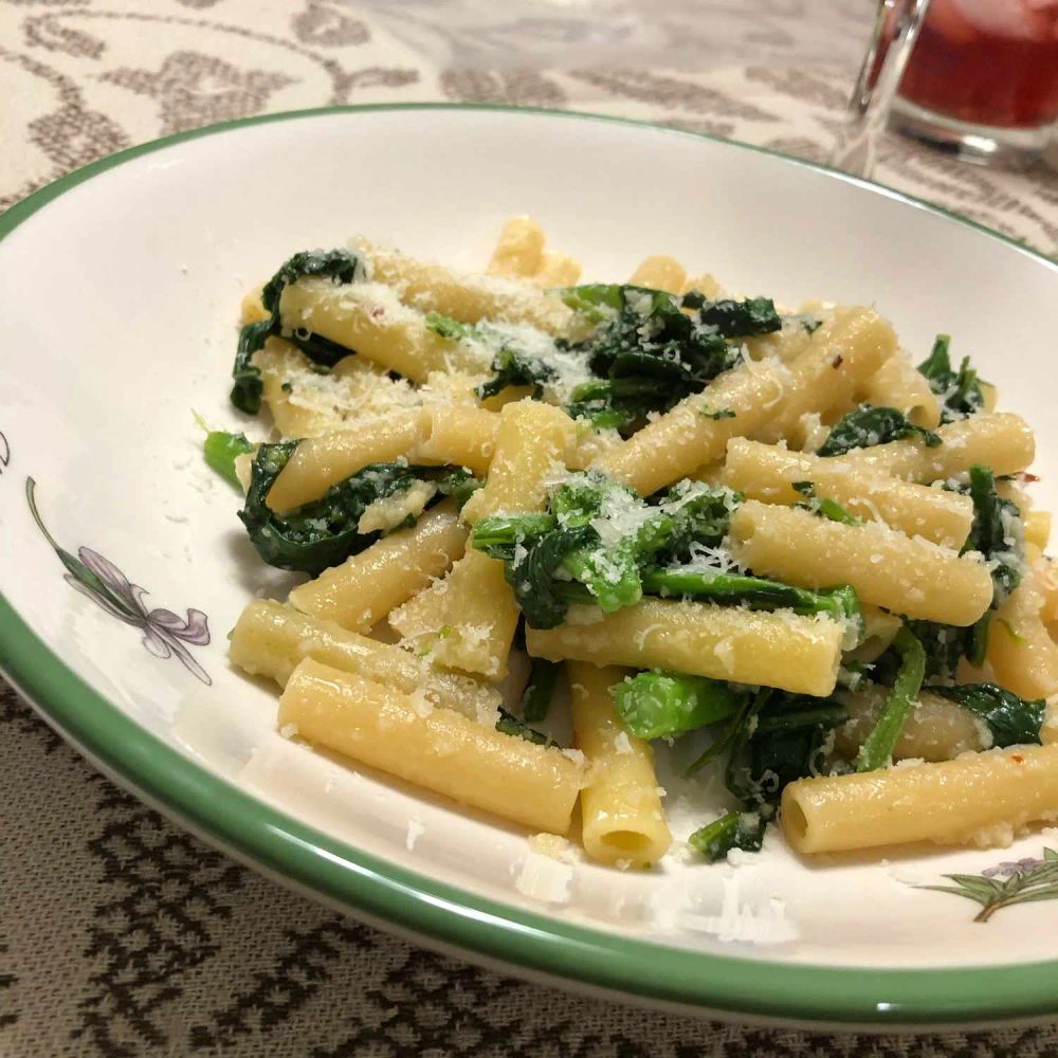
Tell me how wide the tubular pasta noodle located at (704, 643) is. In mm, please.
11 millimetres
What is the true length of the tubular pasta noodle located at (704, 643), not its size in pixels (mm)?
50 millimetres
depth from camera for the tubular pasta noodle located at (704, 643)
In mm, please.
258 millimetres
